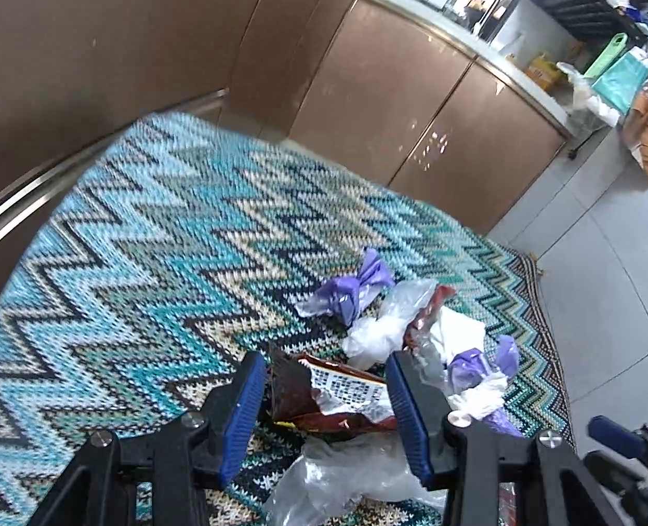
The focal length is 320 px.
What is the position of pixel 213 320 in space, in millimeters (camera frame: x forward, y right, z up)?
(193, -70, -36)

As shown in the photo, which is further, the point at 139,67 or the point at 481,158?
the point at 481,158

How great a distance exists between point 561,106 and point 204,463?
1511 mm

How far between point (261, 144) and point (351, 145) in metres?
0.88

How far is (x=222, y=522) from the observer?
0.12m

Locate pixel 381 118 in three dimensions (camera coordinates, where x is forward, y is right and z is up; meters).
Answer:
(1.048, 0.203, 0.518)

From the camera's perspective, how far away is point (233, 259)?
0.758ft

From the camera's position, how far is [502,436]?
2.62 inches

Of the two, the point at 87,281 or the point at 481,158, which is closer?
the point at 87,281

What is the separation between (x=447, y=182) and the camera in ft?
3.67

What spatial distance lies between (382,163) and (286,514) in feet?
3.88

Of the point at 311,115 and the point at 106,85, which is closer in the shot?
the point at 106,85

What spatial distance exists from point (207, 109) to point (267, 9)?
0.24m

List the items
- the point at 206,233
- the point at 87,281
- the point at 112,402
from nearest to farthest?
the point at 112,402 → the point at 87,281 → the point at 206,233

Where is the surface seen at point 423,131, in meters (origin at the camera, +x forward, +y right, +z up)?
(1.028, 0.350, 0.471)

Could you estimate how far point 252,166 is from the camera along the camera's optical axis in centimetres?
31.1

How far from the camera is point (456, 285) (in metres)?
0.34

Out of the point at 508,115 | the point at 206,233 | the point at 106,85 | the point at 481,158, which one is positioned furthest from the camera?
the point at 481,158

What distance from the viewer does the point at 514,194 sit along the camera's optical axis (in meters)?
1.05

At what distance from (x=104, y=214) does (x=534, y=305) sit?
1.739ft

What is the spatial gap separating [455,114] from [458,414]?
1122mm

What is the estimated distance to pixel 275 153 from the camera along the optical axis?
1.138 feet

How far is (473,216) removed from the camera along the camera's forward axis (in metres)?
1.17
